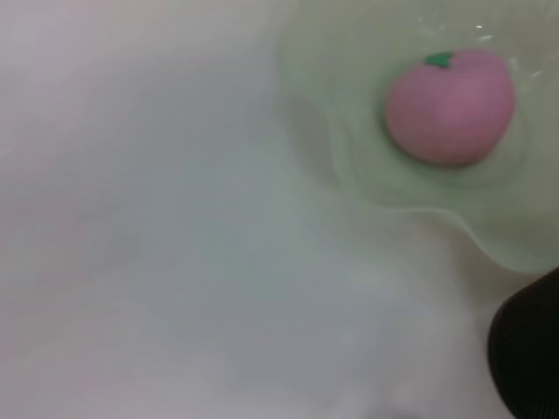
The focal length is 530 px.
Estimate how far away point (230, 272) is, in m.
0.256
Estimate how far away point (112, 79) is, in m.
0.301
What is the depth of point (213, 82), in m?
0.308
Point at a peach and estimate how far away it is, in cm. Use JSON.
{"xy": [450, 105], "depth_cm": 25.7}
